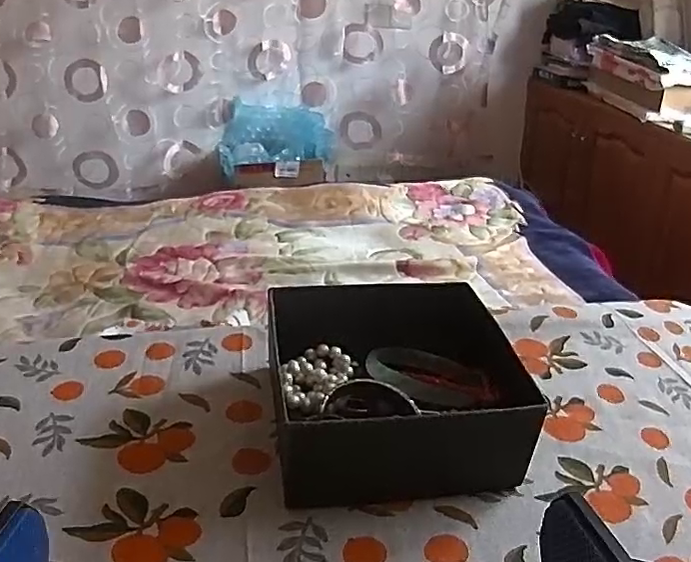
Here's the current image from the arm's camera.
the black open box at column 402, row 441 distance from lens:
0.27 meters
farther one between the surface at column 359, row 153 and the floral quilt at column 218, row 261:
the surface at column 359, row 153
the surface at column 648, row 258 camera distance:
1.70 meters
